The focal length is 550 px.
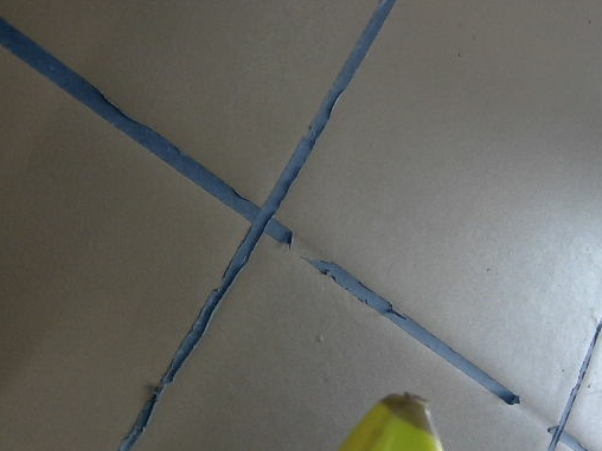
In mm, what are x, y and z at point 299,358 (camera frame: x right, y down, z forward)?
(-1, 84, 350)

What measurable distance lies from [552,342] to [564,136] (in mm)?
188

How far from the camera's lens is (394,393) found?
40.0 centimetres

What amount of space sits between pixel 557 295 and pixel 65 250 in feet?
1.39

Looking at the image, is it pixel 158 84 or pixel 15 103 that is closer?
pixel 15 103

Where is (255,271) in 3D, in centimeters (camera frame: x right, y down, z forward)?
(-2.7, 2.7, 32.5)

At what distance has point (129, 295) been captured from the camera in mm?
285

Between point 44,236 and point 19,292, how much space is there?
0.03 meters

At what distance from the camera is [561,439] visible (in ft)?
1.75

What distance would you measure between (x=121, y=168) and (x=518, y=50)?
1.072ft

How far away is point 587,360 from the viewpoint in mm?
544

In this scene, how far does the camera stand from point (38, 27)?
0.25 meters

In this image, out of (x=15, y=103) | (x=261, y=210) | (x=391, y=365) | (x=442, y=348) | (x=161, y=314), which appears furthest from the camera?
(x=442, y=348)

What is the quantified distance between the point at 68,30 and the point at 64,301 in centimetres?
12.8

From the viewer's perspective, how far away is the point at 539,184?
46.9 centimetres

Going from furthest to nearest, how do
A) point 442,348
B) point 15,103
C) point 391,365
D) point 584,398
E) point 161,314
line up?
point 584,398
point 442,348
point 391,365
point 161,314
point 15,103

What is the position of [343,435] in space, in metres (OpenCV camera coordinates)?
(0.029, 0.142, 0.377)

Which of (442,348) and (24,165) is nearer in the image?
(24,165)

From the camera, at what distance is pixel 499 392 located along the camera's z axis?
47.0cm

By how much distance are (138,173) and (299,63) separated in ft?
0.38

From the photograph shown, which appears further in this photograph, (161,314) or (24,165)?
(161,314)

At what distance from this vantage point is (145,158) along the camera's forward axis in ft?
0.92

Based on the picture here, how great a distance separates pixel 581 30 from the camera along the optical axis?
1.568 ft
